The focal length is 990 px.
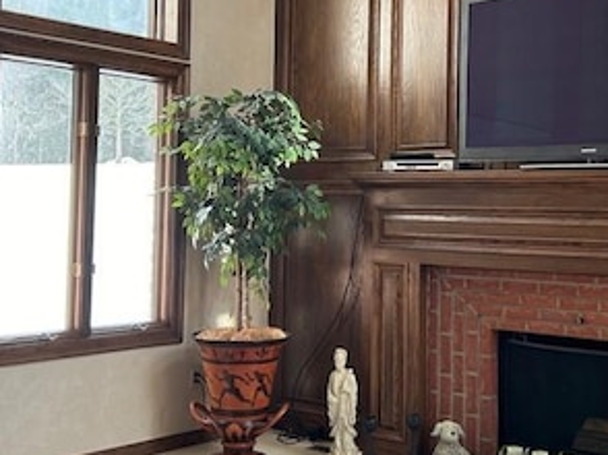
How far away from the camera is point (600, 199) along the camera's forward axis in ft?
13.4

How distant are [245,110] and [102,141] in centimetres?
72

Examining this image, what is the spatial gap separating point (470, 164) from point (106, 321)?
1.96 m

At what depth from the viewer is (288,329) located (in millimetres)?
5550

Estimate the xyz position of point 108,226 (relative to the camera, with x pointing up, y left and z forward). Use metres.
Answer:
(0.01, 0.98, 4.98)

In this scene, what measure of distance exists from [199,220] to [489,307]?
4.70 feet

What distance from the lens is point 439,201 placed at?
4.61 meters

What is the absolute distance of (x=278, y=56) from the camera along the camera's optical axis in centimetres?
566

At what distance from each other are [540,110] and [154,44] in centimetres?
199

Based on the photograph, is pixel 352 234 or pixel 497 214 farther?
pixel 352 234

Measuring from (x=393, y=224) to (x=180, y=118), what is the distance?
48.4 inches

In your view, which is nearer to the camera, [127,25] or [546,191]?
[546,191]

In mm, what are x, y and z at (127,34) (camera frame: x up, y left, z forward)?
(979, 894, 4955)

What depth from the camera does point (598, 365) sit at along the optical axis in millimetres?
4339

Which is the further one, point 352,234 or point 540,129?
point 352,234

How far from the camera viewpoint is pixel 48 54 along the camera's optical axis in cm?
459

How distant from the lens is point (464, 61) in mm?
4638

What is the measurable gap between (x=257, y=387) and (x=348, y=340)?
650 millimetres

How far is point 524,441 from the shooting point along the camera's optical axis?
15.0 ft

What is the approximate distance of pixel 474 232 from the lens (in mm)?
4513

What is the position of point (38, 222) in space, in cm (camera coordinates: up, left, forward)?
(3, 124, 468)
